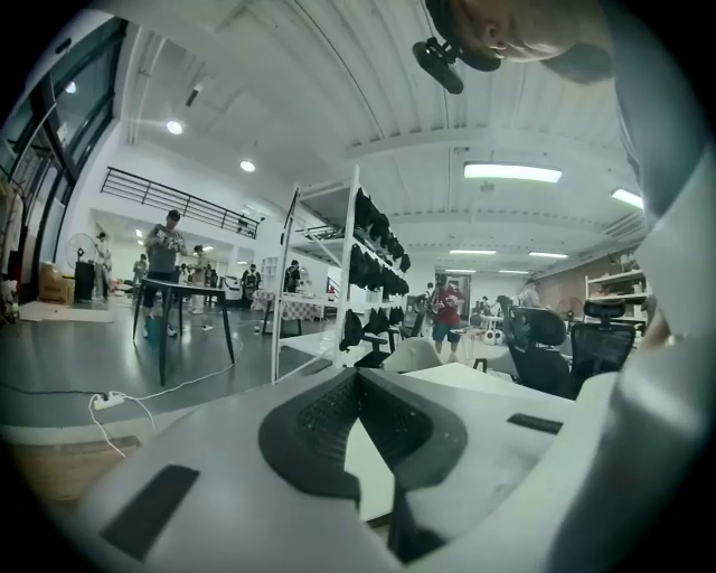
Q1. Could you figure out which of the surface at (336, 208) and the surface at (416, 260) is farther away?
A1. the surface at (416, 260)

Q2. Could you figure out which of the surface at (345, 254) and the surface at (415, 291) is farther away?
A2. the surface at (415, 291)

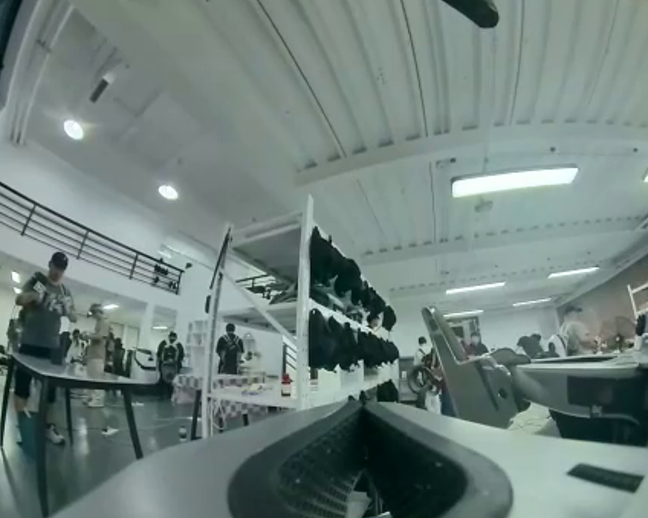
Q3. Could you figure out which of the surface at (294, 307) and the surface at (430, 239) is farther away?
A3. the surface at (430, 239)

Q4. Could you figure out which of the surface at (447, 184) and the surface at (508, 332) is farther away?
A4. the surface at (508, 332)

